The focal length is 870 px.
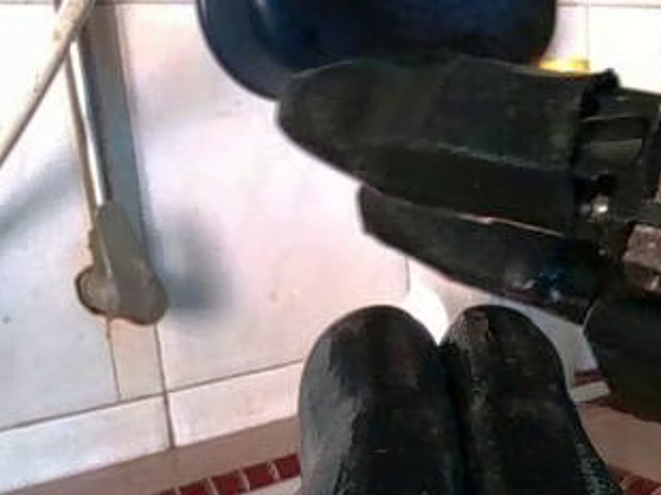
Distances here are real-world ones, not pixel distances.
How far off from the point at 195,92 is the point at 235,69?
0.028 m

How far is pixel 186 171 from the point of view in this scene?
52.8 centimetres

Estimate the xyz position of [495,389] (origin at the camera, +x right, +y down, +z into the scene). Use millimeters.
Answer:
(16, 14, 81)

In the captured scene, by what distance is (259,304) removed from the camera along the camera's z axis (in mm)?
556

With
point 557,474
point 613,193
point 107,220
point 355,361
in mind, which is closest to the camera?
point 557,474

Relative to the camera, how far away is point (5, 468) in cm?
48.1

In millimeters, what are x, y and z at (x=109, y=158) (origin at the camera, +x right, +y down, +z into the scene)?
(-127, -49, 503)

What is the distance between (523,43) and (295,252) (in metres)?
0.202

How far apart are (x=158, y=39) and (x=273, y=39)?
0.069 meters

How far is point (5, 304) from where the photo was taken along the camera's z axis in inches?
18.92

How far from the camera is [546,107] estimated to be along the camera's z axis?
0.133m

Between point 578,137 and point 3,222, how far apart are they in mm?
411

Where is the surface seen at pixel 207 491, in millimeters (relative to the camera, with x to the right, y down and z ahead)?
(-67, 135, 463)

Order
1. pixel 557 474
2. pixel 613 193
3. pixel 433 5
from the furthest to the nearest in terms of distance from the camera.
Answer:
1. pixel 433 5
2. pixel 613 193
3. pixel 557 474

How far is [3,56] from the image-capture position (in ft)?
1.552

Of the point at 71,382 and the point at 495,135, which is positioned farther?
the point at 71,382

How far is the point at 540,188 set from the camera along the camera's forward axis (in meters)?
0.132

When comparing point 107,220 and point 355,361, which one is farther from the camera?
point 107,220

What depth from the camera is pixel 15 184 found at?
0.482 meters

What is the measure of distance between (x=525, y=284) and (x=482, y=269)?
10 mm

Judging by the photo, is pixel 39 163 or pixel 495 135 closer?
pixel 495 135

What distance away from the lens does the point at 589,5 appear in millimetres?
616

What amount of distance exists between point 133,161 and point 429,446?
1.517ft
